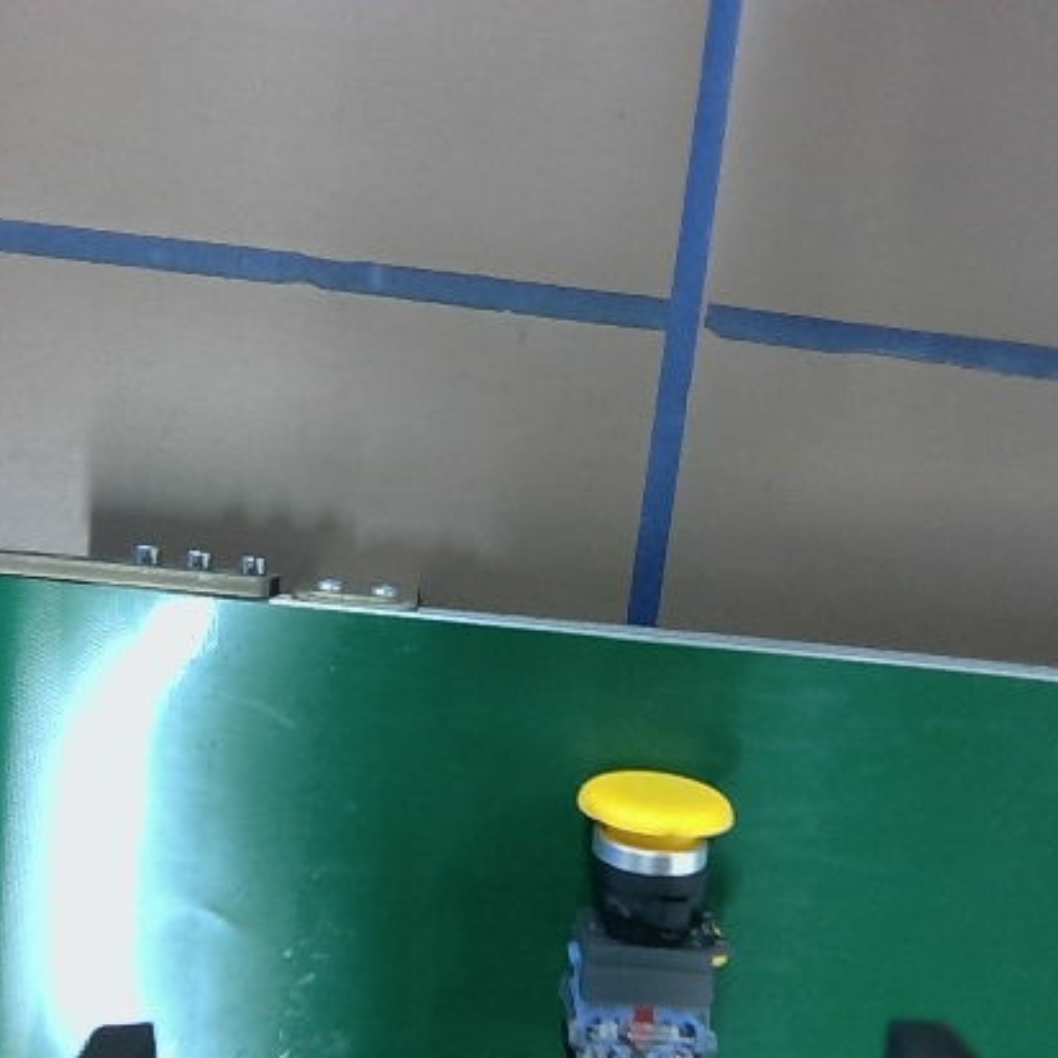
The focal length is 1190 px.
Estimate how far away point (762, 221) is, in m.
0.371
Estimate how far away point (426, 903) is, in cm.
32.6
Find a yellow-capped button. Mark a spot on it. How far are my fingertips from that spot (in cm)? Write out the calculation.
Where the fingertips would meet: at (531, 1045), depth ≈ 16.0 cm
Yellow-capped button: at (651, 808), depth ≈ 31.1 cm
Forward = object depth - fingertip depth = 31.1 - 16.0 = 15.1 cm
Right of the fingertips ≈ 4.3 cm
Down from the fingertips ≈ -0.8 cm
Straight-line distance = √(forward² + right² + down²) = √(15.1² + 4.3² + (-0.8)²) = 15.7 cm
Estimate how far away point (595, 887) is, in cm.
32.3
